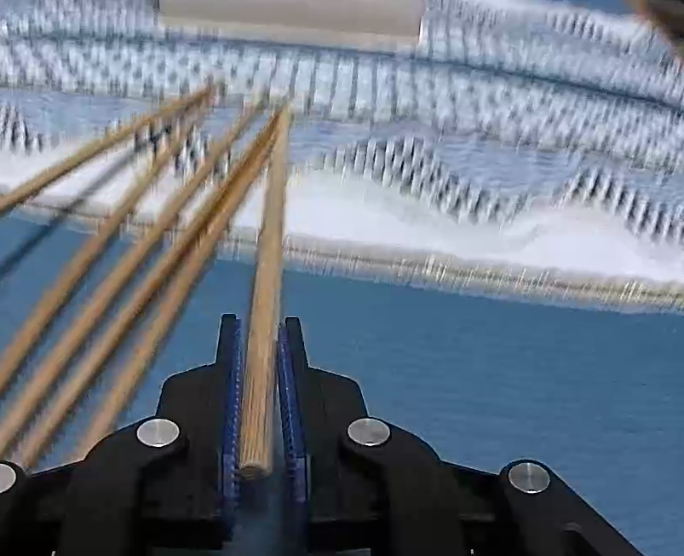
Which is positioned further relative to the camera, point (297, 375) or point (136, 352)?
point (136, 352)

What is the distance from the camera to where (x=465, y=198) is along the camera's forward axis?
0.25 m

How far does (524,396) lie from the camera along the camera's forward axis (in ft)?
0.62

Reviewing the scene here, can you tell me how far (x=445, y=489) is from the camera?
2.73 inches

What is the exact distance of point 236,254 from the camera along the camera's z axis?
0.22 meters

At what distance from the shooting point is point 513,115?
0.969 ft

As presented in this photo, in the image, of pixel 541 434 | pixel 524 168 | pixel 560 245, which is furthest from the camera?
pixel 524 168

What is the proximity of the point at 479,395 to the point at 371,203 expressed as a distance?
0.336ft

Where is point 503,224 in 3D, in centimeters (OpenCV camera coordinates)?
(7.7, -2.3, 24.1)

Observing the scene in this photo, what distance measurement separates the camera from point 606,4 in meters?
0.43

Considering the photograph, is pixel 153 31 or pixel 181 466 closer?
pixel 181 466

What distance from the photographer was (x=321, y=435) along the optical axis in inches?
3.29

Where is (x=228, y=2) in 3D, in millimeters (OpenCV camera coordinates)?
(-73, -185, 314)

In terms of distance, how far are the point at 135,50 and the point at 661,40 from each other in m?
0.45

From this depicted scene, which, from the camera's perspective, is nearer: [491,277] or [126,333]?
[126,333]

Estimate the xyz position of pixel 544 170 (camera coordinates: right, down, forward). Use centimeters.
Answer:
(11.2, -5.4, 26.7)

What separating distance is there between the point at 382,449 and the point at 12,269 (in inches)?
7.80

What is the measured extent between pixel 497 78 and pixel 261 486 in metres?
0.28

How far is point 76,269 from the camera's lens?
0.20 metres

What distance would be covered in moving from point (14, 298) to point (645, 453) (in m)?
0.27

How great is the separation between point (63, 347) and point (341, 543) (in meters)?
0.15

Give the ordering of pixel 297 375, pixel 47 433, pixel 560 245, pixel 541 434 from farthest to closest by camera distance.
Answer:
pixel 560 245, pixel 541 434, pixel 47 433, pixel 297 375

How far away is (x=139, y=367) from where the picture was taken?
17.9cm
